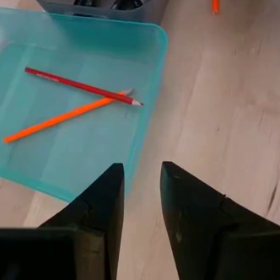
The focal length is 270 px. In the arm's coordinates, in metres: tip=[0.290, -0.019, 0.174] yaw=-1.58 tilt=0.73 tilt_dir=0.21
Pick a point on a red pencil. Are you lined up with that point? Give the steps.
Red pencil: pixel (80, 86)
Where the gripper would land if lowered vertically: (157, 211)
Gap right in the image: about -0.084 m
Gap up in the image: about 0.150 m
Image right, in the arm's axes = (cos(yaw), sin(yaw)) = (cos(-1.58), sin(-1.58)) = (-0.009, -1.000)
Image up, in the arm's axes = (-sin(yaw), cos(yaw)) = (1.000, -0.009)
Move = gap right * image right + gap up * image up = -0.084 * (-0.009, -1.000) + 0.150 * (1.000, -0.009) = (0.151, 0.083) m
Goal = tip + move = (0.290, -0.019) + (0.151, 0.083) = (0.441, 0.064) m
Length of the move = sqrt(0.151^2 + 0.083^2) = 0.172 m
Lined up (within 0.02 m)? 0.172 >= 0.02, so no
